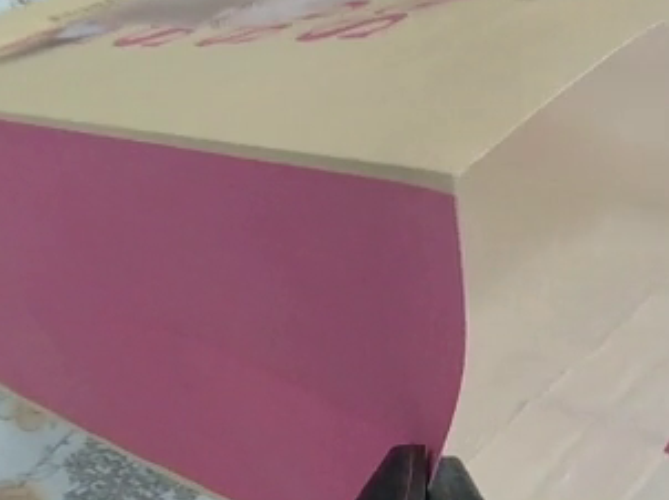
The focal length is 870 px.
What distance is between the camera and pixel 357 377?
137mm

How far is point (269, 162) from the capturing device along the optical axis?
5.01 inches

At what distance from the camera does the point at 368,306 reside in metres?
0.13

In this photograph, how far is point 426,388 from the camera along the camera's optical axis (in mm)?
127

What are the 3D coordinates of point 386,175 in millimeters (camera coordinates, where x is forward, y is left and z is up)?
(113, -7, 9)

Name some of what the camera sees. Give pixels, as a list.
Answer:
- bag [297, 89]

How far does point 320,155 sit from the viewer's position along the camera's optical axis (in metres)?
0.12

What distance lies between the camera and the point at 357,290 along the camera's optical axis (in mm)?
127

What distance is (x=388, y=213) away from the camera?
116 millimetres

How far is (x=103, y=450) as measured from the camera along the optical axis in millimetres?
383
